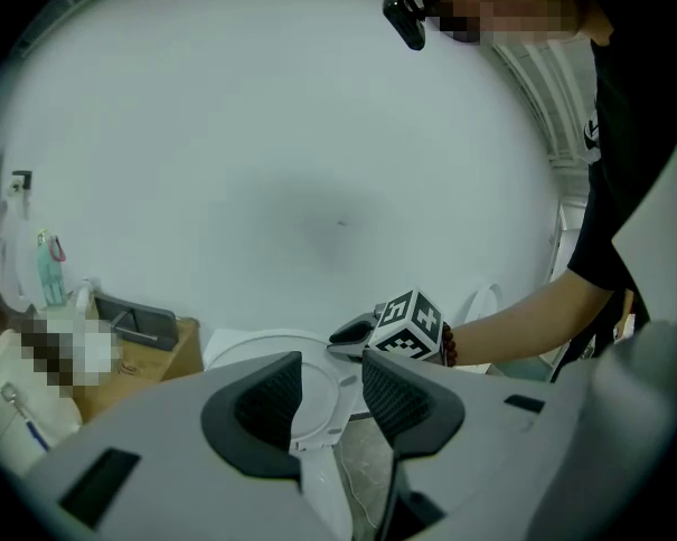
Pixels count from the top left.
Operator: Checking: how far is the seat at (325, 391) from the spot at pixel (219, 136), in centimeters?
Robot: It's about 71.6cm.
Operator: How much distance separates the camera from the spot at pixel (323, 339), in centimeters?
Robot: That's 33.0cm.
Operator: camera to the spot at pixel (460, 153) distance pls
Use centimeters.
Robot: About 54.4cm from the camera.
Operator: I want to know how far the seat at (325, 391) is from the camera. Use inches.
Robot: Looks like 13.9in.
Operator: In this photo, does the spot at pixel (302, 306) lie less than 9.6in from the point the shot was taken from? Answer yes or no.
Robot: no
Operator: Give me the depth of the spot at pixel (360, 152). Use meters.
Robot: I'd say 0.448m.
